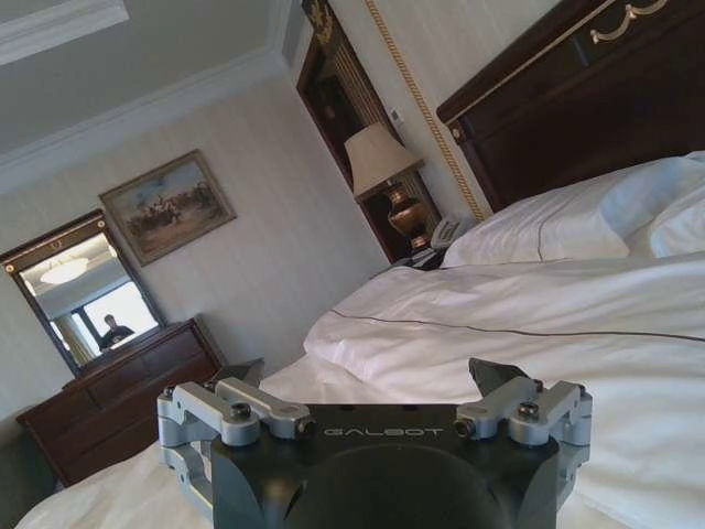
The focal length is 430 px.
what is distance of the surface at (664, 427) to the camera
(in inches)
Estimated at 13.1 inches.
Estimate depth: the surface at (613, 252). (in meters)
That's 0.982 meters.
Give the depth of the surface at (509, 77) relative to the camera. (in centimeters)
Close to 149.6 centimeters.
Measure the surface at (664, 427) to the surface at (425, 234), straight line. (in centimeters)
Roughly 207.2 centimeters.
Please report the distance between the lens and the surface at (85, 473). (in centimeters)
Approximately 265.6 centimeters.
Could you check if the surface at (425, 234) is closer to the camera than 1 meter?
nope
